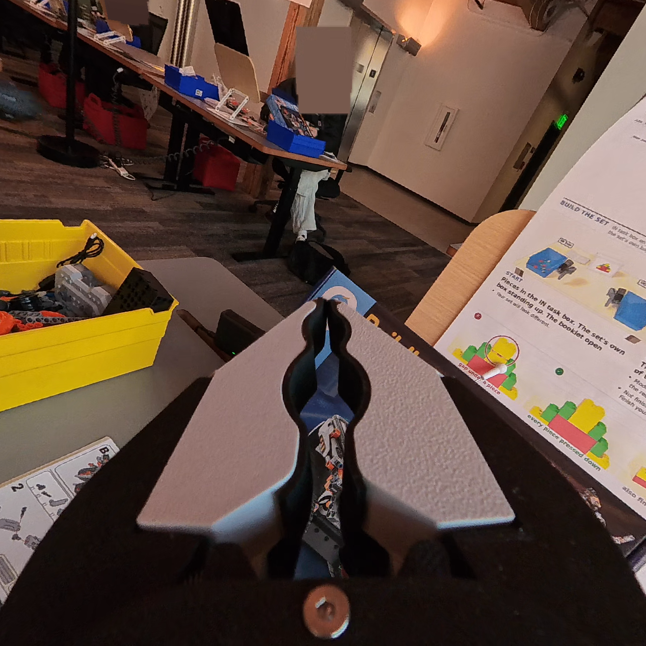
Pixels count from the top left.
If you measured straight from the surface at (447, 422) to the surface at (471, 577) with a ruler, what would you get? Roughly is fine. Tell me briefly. Somewhere around 3 cm.
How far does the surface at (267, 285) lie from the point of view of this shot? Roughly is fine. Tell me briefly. I'd estimate 240 cm.
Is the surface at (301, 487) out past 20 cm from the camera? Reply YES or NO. NO
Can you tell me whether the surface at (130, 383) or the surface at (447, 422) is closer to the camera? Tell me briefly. Looks like the surface at (447, 422).
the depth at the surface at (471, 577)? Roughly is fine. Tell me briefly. I'd estimate 6 cm.
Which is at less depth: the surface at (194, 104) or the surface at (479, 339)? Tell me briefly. The surface at (479, 339) is nearer.
